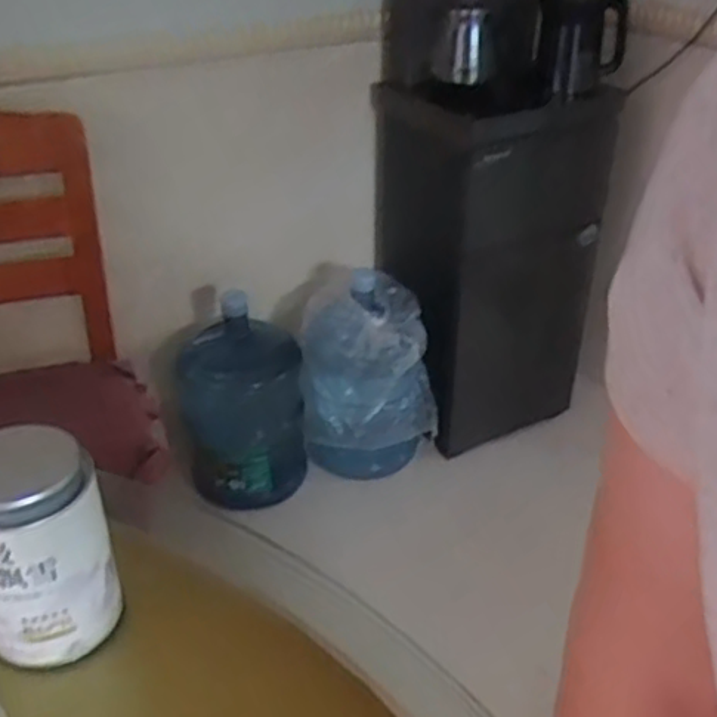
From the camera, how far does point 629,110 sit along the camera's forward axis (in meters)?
1.67

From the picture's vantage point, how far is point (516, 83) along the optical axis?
162.6 centimetres

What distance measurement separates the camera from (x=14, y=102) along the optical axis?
5.025ft

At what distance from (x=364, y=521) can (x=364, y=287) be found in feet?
1.77

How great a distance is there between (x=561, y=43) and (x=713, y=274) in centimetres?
150.5

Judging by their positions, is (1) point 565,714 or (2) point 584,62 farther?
(2) point 584,62

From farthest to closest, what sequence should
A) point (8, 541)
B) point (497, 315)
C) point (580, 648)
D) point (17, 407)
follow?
1. point (497, 315)
2. point (17, 407)
3. point (8, 541)
4. point (580, 648)

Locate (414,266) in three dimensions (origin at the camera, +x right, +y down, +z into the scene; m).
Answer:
(0.109, -0.178, 1.620)

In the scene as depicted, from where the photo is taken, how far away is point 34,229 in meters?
1.54

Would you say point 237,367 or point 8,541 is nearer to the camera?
point 8,541

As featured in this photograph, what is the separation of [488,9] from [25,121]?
0.86 metres

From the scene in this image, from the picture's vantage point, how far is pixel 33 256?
156.4 cm

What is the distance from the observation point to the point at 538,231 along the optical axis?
5.608 ft

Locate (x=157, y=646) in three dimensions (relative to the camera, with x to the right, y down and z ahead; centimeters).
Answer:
(-16.1, 23.2, 66.4)

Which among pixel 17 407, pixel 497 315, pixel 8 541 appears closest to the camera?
pixel 8 541

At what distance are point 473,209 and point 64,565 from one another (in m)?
1.15

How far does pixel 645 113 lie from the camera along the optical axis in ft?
5.56

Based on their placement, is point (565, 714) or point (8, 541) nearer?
point (565, 714)

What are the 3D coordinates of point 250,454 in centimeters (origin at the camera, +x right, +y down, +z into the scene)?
(-22.6, 20.1, 173.7)

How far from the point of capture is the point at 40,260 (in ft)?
5.11

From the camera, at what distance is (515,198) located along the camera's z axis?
164.4 centimetres

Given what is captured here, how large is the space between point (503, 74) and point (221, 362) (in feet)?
2.56

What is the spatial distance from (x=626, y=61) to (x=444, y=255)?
529 millimetres
